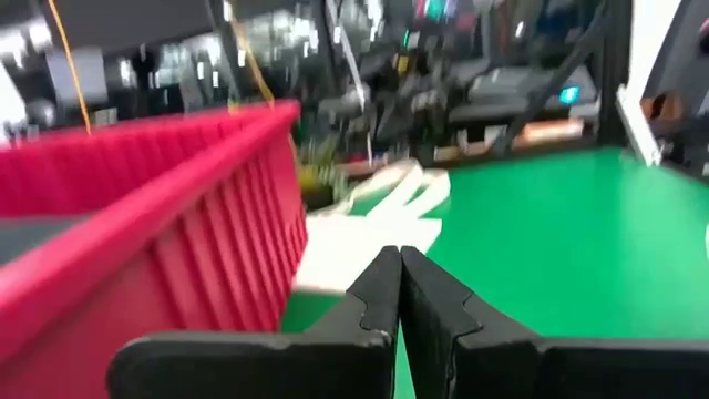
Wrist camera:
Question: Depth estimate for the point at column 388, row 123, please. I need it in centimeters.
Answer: 58.0

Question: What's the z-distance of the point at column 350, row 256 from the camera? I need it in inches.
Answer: 18.8

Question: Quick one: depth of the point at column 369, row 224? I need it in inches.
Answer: 22.0

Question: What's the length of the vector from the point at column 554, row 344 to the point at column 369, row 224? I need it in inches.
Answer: 20.7

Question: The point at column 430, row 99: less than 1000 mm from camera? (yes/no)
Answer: Yes

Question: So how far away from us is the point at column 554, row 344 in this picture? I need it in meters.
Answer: 0.035

